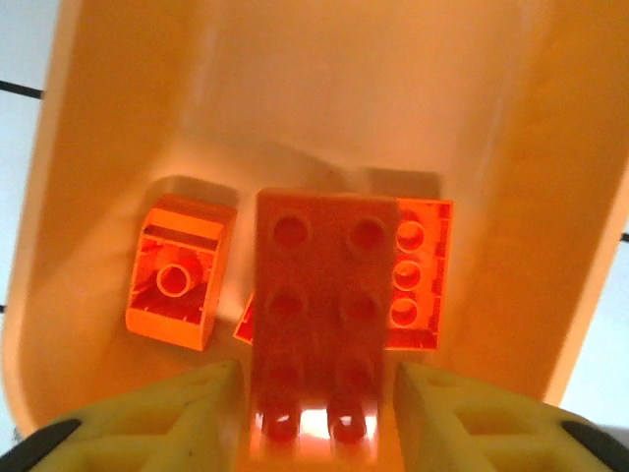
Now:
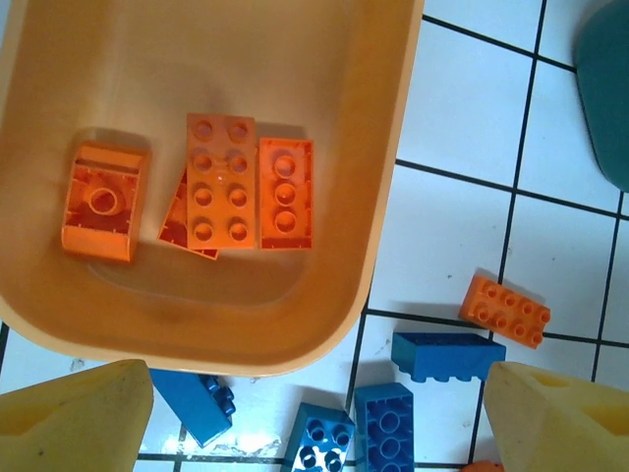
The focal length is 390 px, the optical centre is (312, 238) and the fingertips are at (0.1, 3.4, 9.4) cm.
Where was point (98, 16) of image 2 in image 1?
[179, 35]
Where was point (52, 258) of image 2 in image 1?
[117, 339]
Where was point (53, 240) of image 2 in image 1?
[119, 320]
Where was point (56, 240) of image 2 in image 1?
[121, 320]
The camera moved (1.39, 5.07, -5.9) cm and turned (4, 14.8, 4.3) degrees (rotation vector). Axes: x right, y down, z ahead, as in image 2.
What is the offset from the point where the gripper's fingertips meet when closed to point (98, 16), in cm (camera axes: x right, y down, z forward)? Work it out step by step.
Match in image 1: (179, 35)
Lens distortion: small
Without the rotation = (179, 35) rotated by (-4, -14.8, -4.3) degrees = (44, 59)
Parallax in x = 44 - 98 = -54 px
Pixels from centre = 44 - 312 = -268 px
Depth = (focal length * move right - pixels from centre * move ahead) / parallax = (390 * 1.39 - (-268) * (-5.9)) / (-54) = (542.1 - 1581.2) / (-54) = -1039.1 / (-54) = 19.2 cm
Right of the camera ≈ -10.6 cm
Down from the camera ≈ -11.0 cm
From the fingertips = (right, down, depth) - fingertips = (-10.6, -11.0, 19.2) - (0.1, 3.4, 9.4) = (-10.7, -14.4, 9.8) cm
Between the fingers? no
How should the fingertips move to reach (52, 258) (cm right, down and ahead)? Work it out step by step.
Match in image 1: (117, 339)
Lens distortion: small
Without the rotation = (117, 339) rotated by (-4, -14.8, -4.3) degrees = (-27, 413)
Parallax in y = 413 - 258 = 155 px
Pixels from centre = 413 - 238 = 175 px
Depth = (focal length * move down - pixels from centre * move ahead) / parallax = (390 * 5.07 - 175 * (-5.9)) / 155 = (1977.3 - (-1032.5)) / 155 = 3009.8 / 155 = 19.4 cm
Right of the camera ≈ -13.1 cm
Down from the camera ≈ 1.0 cm
From the fingertips = (right, down, depth) - fingertips = (-13.1, 1.0, 19.4) - (0.1, 3.4, 9.4) = (-13.2, -2.4, 10.0) cm
Between the fingers? no
